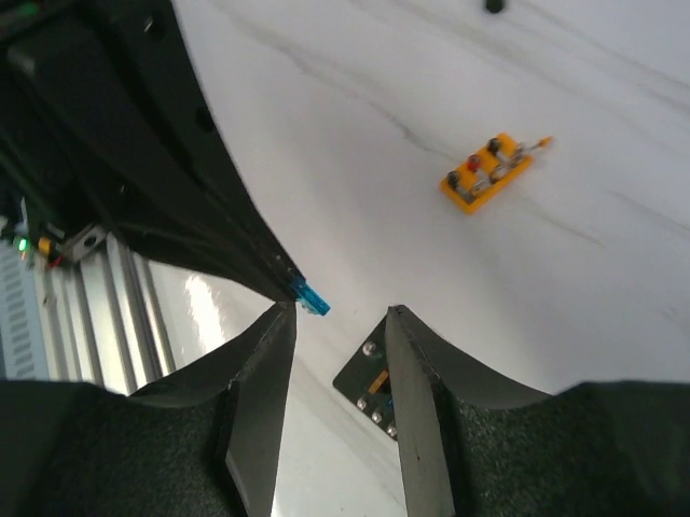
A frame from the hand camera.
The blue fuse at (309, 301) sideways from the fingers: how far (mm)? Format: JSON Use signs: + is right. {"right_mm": -10}
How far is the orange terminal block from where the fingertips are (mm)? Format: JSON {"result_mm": 285}
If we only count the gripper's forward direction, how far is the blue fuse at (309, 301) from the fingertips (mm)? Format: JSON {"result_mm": 19}
